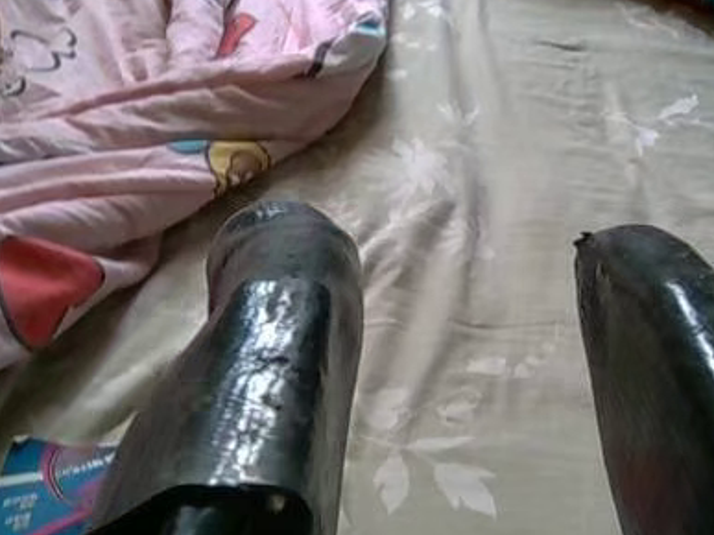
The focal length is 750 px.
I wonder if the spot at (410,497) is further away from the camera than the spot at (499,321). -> no
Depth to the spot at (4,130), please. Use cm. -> 56.7 centimetres
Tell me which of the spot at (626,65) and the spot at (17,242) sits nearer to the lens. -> the spot at (17,242)
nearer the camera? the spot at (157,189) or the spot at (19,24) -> the spot at (157,189)
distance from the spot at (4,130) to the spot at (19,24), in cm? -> 24.3 centimetres
